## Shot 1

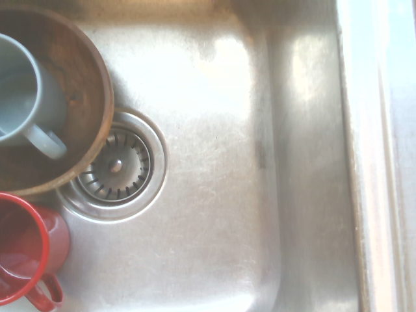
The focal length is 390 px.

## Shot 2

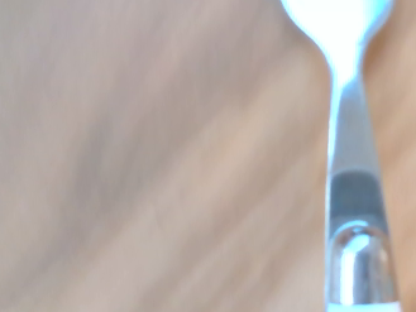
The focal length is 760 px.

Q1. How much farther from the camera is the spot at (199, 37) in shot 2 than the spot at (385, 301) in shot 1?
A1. 0.035m

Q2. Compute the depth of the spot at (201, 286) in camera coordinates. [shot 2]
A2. 0.259m

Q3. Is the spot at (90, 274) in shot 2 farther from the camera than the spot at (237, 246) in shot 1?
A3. No

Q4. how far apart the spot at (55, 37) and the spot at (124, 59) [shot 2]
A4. 0.024m

